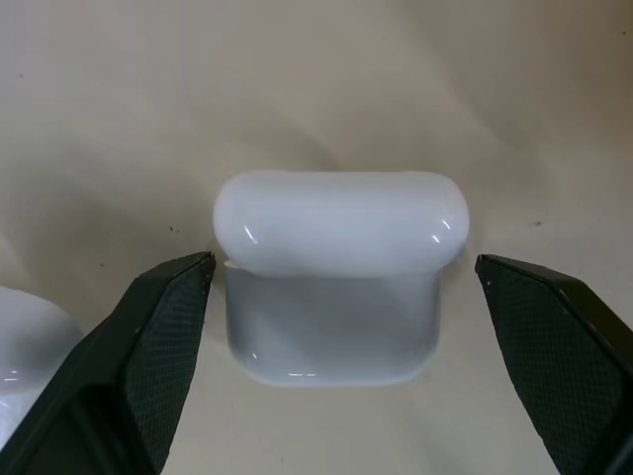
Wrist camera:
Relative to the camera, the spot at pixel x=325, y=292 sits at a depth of 8.4 centimetres.
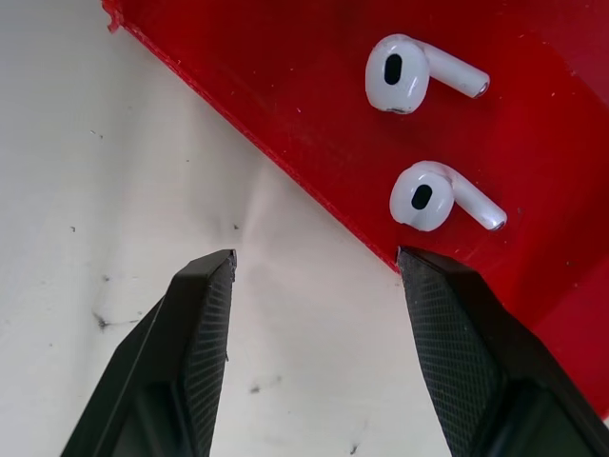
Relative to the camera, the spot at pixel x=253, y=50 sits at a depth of 10.0 centimetres.
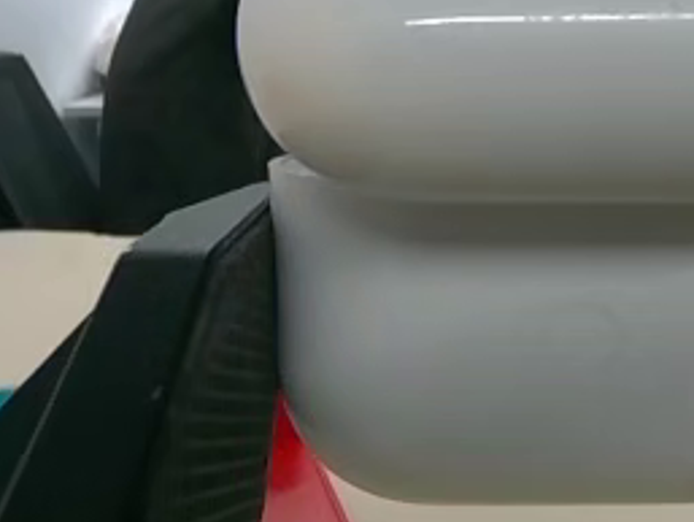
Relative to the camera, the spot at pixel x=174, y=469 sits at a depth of 7.0 centimetres.
